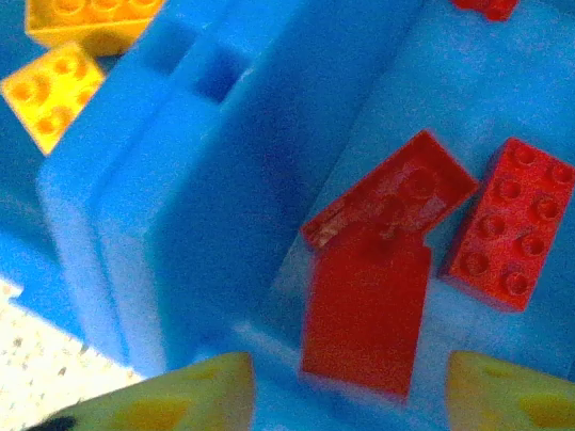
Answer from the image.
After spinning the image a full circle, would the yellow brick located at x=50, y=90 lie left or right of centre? Left
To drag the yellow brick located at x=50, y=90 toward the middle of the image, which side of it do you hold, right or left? Right
